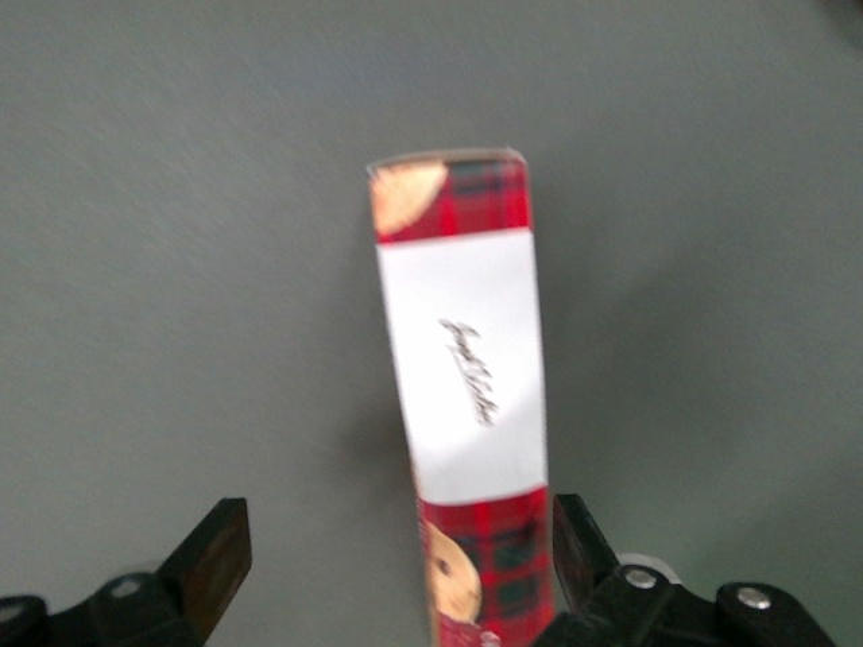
the red cookie box located at 465,363 in-plane end effector correction (inches): right 0.8, up 1.8
